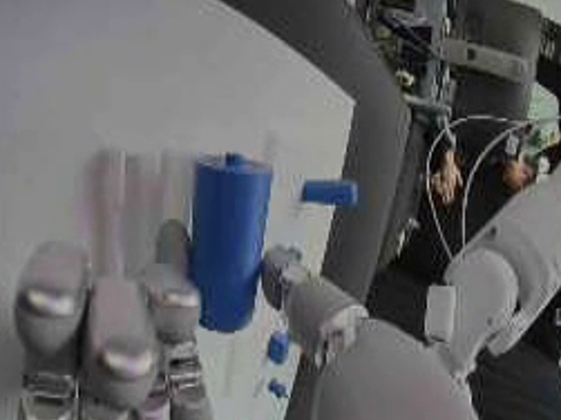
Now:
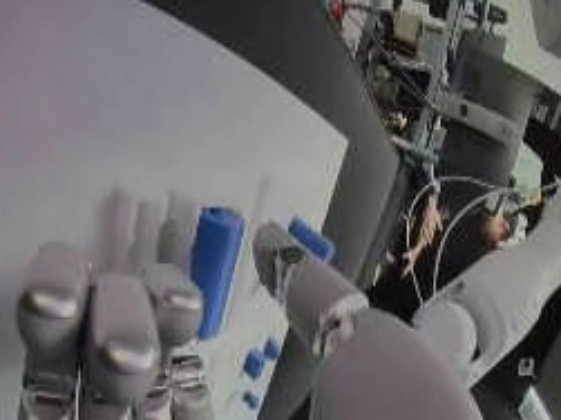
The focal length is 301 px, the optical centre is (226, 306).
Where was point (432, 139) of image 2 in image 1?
[442, 92]
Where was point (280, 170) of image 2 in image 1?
[285, 123]
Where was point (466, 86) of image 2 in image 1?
[470, 30]
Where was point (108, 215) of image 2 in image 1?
[98, 182]
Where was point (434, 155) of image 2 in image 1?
[447, 107]
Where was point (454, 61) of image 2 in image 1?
[455, 7]
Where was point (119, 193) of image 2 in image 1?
[107, 153]
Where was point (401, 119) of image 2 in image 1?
[408, 77]
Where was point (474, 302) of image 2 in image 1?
[510, 247]
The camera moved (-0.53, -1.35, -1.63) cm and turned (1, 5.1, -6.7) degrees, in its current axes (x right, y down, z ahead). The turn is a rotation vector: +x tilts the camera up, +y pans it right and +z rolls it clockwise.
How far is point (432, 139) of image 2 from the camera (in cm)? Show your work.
In image 1: (442, 92)
Lens distortion: too large to triangulate
Estimated depth ≈ 109.7 cm
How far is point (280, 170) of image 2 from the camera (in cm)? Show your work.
In image 1: (285, 123)
Lens distortion: too large to triangulate
Estimated depth ≈ 22.4 cm
